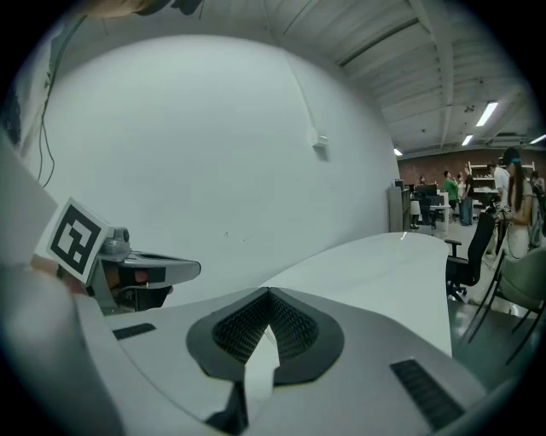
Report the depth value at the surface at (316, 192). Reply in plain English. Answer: Estimated at 23.6 inches.
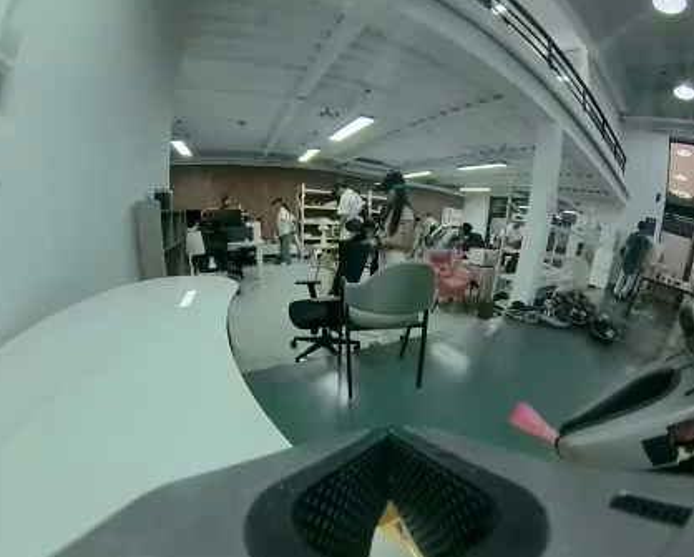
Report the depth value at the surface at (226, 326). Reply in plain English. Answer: Estimated at 18.2 inches.
